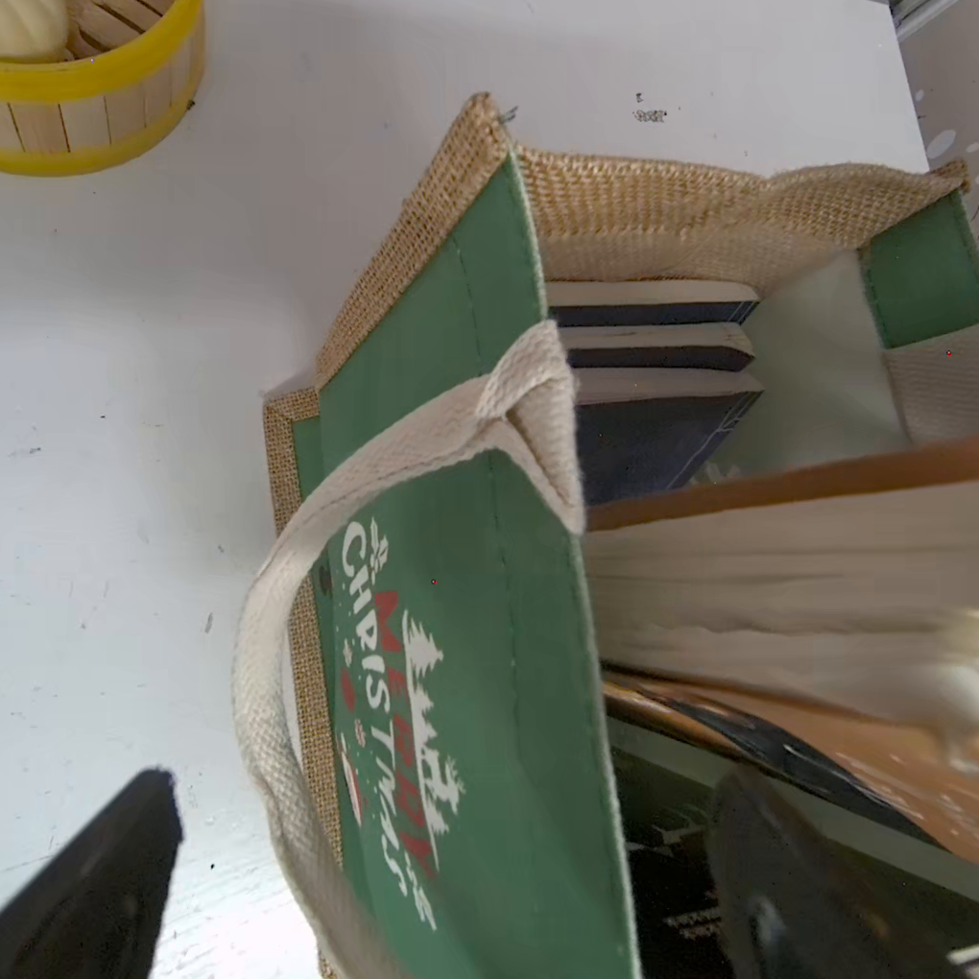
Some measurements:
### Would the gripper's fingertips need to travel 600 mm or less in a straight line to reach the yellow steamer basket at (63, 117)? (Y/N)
Y.

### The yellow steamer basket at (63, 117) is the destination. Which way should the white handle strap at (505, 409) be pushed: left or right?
Left.

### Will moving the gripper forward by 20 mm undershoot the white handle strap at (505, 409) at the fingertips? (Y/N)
Y.

